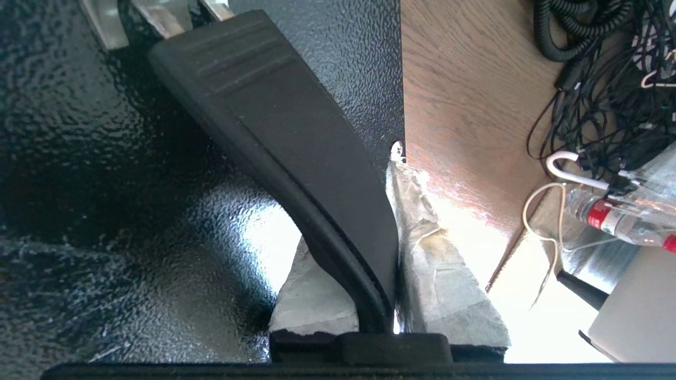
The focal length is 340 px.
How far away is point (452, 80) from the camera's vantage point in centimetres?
53.3

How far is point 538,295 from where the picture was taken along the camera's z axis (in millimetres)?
898

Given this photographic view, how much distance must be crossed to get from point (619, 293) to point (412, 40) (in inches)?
28.30

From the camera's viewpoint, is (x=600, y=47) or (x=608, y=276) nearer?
(x=600, y=47)

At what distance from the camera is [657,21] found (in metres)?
0.60

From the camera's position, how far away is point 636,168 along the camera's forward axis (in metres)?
0.64

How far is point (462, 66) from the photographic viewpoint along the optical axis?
53.3 cm

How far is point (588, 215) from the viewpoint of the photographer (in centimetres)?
75.0

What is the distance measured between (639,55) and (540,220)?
1.186 ft

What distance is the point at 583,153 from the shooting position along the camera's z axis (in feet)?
2.33

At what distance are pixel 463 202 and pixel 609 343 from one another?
0.47 metres

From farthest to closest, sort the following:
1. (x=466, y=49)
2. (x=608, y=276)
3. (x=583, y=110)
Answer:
(x=608, y=276)
(x=583, y=110)
(x=466, y=49)

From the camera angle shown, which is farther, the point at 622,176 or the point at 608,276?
the point at 608,276

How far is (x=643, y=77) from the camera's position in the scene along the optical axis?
25.17 inches

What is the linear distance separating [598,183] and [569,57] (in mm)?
259

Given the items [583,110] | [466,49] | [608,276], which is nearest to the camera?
[466,49]

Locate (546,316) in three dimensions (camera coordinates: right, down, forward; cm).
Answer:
(59.0, 35.9, 96.9)

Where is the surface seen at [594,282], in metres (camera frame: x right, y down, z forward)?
(0.687, 0.246, 0.912)

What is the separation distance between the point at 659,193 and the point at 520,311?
17.81 inches

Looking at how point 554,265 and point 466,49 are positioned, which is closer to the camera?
point 466,49

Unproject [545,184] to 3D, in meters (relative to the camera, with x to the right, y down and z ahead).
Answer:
(0.447, -0.014, 0.737)

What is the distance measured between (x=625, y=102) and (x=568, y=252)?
387 mm

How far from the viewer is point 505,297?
824 millimetres
